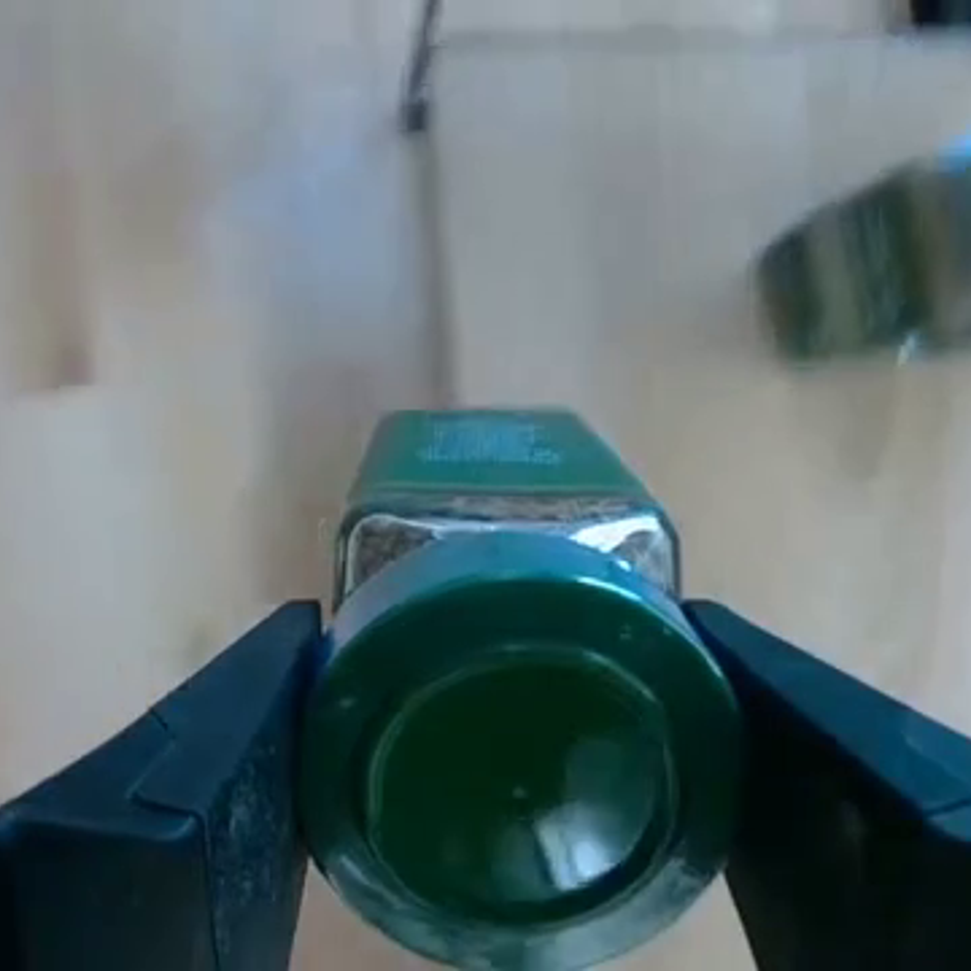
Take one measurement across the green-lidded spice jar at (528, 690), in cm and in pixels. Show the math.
Actual size ≈ 3.8 cm
Edges: (314, 690), (732, 690)
Size in the image = 732 - 314 = 418 px
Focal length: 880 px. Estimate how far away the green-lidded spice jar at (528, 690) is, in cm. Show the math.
Distance from the camera = focal length * actual size / size in the image = 880 * 3.8 / 418 = 8.0 cm
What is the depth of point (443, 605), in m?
0.077
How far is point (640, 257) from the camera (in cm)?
27.6
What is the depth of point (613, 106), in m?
0.275
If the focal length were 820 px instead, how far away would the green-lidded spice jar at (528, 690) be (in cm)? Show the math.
Distance from the camera = focal length * actual size / size in the image = 820 * 3.8 / 418 = 7.5 cm
